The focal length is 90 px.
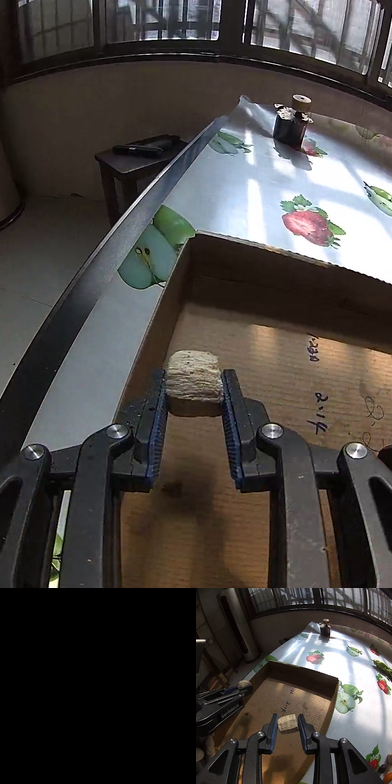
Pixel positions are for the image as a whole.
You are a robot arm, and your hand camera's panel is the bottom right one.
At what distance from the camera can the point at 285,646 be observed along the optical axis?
1.161 ft

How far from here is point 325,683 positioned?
0.706 ft

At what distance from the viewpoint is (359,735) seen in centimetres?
13.8

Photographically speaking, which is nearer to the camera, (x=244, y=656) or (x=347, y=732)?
(x=347, y=732)

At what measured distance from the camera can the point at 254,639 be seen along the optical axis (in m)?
1.69

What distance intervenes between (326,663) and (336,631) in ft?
1.11

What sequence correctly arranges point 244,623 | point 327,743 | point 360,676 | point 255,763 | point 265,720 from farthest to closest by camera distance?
point 244,623
point 360,676
point 265,720
point 327,743
point 255,763

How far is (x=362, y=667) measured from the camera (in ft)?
0.85

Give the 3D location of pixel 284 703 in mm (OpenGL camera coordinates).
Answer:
(-22, -40, -208)

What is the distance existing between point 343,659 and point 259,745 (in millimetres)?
342

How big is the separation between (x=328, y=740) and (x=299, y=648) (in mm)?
368

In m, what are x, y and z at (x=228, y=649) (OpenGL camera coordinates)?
(-1.258, 0.745, -1.367)

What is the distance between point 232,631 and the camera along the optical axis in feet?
4.10

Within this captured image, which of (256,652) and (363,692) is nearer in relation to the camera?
(363,692)

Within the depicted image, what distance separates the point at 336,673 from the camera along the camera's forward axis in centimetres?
25.4

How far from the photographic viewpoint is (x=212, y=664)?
1.24m

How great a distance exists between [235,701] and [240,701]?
10mm

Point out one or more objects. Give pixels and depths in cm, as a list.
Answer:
- fruit-print tablecloth [364,702]: 18.3 cm
